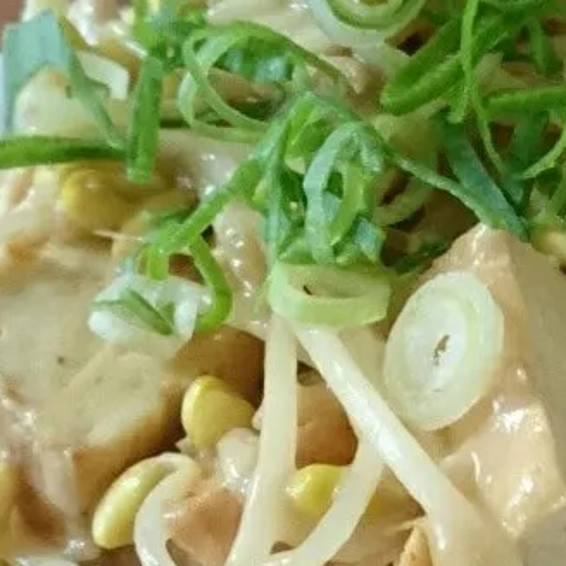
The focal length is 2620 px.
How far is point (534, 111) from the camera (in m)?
0.286
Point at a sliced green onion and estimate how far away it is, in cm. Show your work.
Position in the image: (444, 351)
Edges: (416, 428), (471, 275)
Span in the image = √((471 - 416)² + (428 - 275)²) = 163 px
Real span ≈ 1.7 cm
Distance from the camera = focal length · real span / span in the image = 2620 · 1.7 / 163 = 27.3 cm
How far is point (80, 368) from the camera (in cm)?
29.7
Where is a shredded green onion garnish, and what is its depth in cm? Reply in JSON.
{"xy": [401, 21], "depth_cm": 28.8}
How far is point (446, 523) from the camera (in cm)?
26.4
